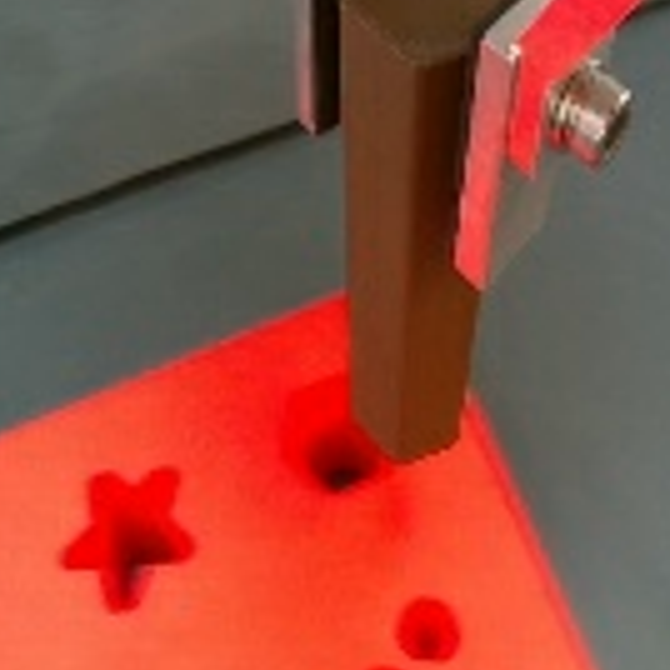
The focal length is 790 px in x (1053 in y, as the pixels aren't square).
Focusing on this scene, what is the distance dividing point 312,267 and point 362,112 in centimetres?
21.8

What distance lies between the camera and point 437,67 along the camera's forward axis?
0.123m

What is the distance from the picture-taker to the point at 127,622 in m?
0.231

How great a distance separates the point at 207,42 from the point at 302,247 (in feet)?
0.291

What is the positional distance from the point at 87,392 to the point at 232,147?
0.121 m

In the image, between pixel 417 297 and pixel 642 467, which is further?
pixel 642 467

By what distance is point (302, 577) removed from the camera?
23.6 cm

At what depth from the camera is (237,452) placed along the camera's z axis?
10.09 inches

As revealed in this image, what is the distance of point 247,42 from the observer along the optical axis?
0.380 meters

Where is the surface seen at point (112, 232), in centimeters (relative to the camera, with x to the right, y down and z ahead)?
(-10.4, -3.6, 36.9)

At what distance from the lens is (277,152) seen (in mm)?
390

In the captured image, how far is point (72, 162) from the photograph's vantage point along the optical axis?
0.367 meters

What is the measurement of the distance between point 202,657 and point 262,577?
2.4cm

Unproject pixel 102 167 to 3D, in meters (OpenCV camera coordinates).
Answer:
(-0.109, -0.059, 0.371)

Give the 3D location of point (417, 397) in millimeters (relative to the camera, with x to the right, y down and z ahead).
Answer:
(19, 11, 182)

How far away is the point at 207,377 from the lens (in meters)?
0.270

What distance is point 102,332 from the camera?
1.124ft

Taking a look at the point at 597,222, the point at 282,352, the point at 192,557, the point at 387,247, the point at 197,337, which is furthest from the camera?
the point at 597,222

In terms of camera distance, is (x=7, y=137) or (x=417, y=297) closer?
(x=417, y=297)

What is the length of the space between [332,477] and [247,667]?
0.083m

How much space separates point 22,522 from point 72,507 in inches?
0.60

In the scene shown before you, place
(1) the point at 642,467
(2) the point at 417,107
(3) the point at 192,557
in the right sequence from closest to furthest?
1. (2) the point at 417,107
2. (3) the point at 192,557
3. (1) the point at 642,467
